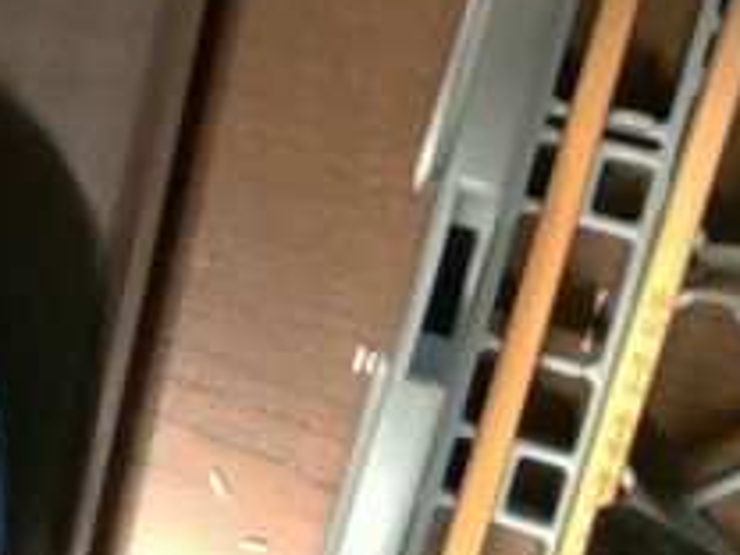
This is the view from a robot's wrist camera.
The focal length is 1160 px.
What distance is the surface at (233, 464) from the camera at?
0.287 meters
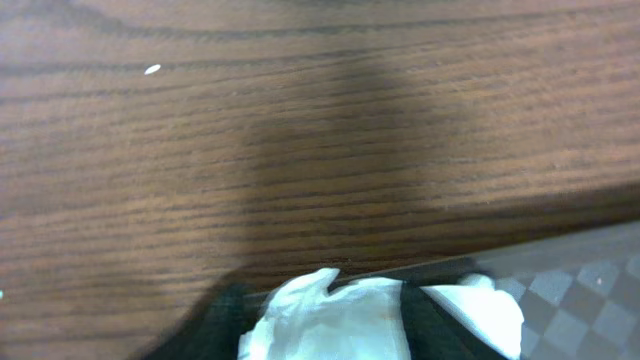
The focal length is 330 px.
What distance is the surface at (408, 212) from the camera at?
0.134 meters
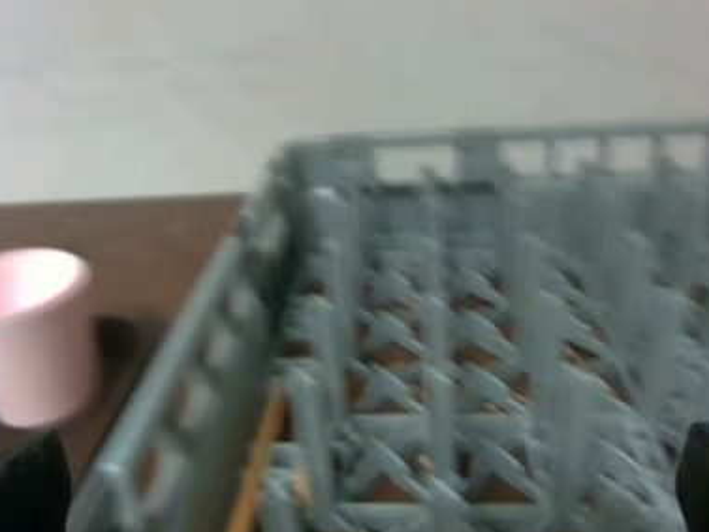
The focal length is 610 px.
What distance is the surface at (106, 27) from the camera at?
0.569 meters
